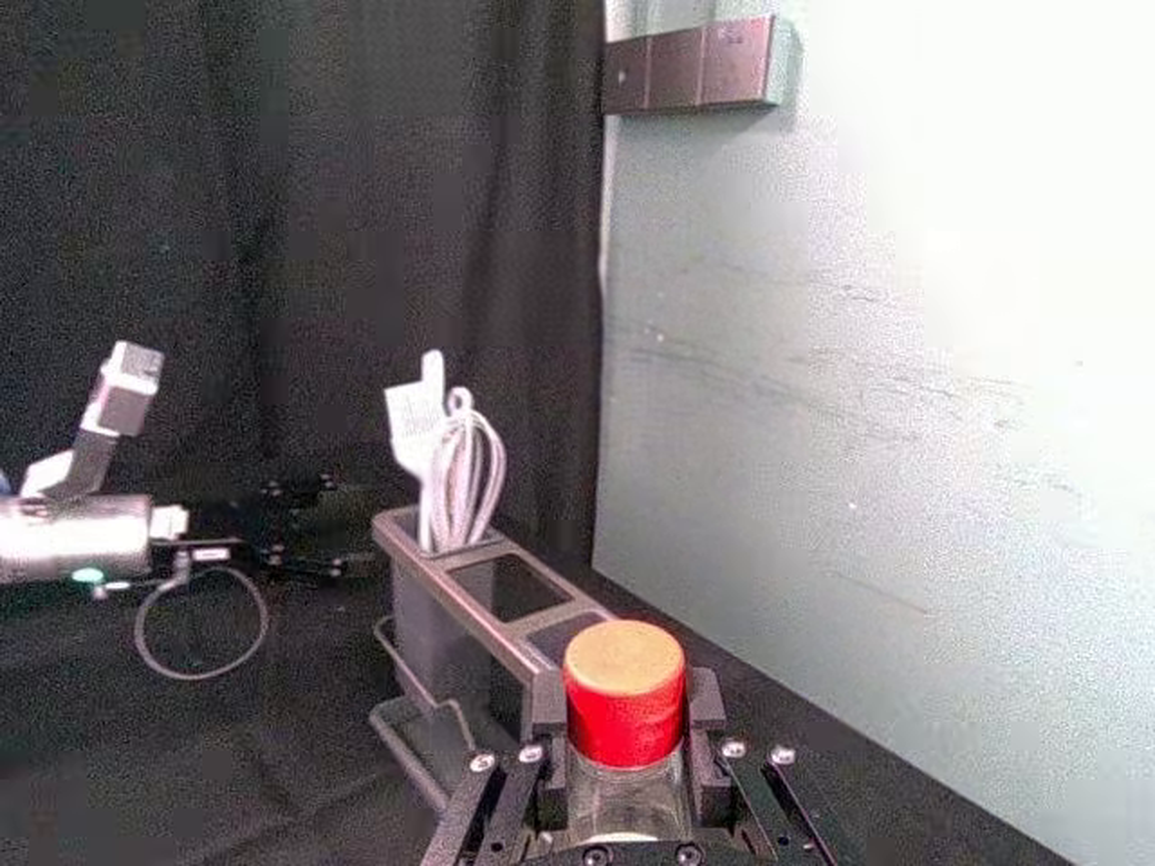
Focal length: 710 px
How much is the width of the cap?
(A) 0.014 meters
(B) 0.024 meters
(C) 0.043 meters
(B) 0.024 meters
